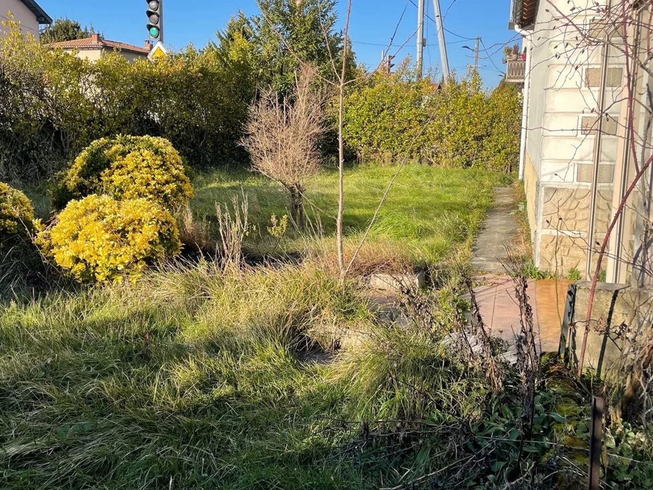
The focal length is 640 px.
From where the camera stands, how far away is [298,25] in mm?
15973

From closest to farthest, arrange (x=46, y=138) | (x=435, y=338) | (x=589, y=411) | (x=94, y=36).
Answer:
(x=589, y=411)
(x=435, y=338)
(x=46, y=138)
(x=94, y=36)

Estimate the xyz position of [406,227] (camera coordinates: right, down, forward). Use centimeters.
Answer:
(93, -21, 749)

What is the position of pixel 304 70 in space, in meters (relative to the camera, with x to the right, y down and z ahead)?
(-0.27, -2.21, 7.95)

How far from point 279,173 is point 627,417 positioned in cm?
520

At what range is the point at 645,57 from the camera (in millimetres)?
3491

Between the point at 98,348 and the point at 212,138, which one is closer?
the point at 98,348

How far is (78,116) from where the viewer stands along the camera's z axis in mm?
11018

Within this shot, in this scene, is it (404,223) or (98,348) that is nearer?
(98,348)

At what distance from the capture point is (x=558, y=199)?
218 inches

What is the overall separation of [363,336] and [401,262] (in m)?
1.93

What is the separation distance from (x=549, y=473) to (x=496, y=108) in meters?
13.1

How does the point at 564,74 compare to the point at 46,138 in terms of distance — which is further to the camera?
the point at 46,138

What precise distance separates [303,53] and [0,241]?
11463 millimetres

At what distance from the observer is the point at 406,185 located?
1212 centimetres

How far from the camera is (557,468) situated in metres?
2.50

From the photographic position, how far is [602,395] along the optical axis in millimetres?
2327

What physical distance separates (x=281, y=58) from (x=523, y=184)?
7100 mm

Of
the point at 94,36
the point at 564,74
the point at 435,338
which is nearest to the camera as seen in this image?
the point at 435,338

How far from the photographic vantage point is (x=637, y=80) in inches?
149

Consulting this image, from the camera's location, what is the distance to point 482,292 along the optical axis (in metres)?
5.35

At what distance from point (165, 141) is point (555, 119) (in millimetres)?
4370

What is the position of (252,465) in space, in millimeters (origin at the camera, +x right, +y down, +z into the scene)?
(-326, 967, 2821)
